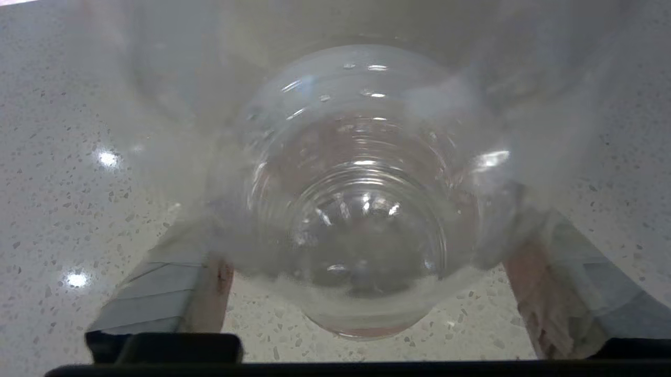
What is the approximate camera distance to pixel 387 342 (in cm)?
16.2

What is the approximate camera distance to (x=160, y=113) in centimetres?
23.7

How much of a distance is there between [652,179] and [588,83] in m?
0.071

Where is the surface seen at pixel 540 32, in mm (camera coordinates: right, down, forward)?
(140, -110, 233)

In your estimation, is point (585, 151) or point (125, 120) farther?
point (125, 120)

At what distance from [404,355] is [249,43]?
234 millimetres

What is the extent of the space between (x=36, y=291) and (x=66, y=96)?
14.8 centimetres

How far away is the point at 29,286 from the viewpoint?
7.59 inches

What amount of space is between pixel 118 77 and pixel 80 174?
8.4 centimetres

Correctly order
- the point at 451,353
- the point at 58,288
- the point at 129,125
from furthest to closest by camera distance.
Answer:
the point at 129,125 → the point at 58,288 → the point at 451,353

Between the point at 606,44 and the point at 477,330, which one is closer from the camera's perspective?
the point at 477,330

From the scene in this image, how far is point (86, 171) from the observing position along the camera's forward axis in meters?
0.223

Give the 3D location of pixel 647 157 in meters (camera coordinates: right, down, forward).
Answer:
(0.168, -0.018, 0.184)

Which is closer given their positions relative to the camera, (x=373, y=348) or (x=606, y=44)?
(x=373, y=348)

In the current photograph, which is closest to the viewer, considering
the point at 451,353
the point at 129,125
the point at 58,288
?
the point at 451,353

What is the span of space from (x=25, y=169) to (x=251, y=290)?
18.8cm

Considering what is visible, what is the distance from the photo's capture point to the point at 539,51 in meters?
0.228

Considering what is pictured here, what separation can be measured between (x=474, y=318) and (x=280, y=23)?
24.2 cm

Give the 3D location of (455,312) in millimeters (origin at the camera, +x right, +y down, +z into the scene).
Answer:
(56, 58, 162)

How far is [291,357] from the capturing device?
16.3cm

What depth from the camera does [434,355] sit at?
0.511ft

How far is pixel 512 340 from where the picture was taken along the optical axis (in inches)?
6.08

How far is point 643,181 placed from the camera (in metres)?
0.178
